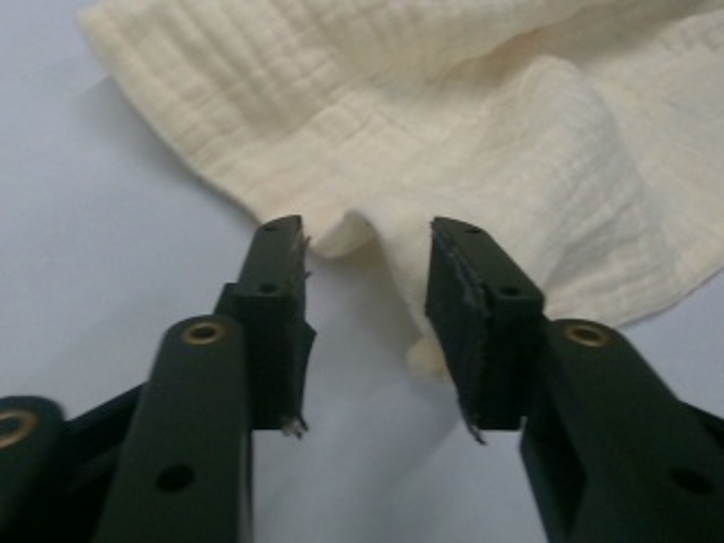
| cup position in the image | no cup in this image |
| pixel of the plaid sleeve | not in frame |
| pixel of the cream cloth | column 489, row 125 |
